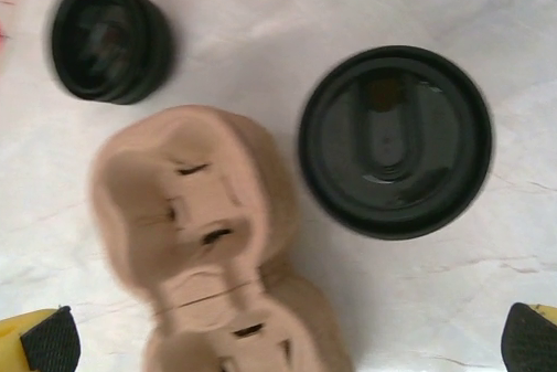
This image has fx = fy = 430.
Prompt: Sweeping the brown pulp cup carrier closer to the lid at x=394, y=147: fingers go on which side of the brown pulp cup carrier, left or right, in the camera view?
[1] right
[2] left
Response: [2] left

Prompt: If the brown pulp cup carrier is ranked as less distant from the camera than the lid, is that ranking correct or wrong?
[1] wrong
[2] correct
Response: [1] wrong

Prompt: Scanning the image from right to left, is the brown pulp cup carrier passed before the lid?
[1] yes
[2] no
Response: [2] no

